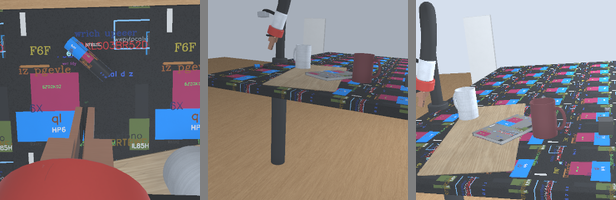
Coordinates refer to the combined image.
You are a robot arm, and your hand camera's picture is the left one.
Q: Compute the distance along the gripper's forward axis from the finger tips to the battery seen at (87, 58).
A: 8.4 centimetres
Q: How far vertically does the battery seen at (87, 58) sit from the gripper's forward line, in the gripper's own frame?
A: 1.9 centimetres up
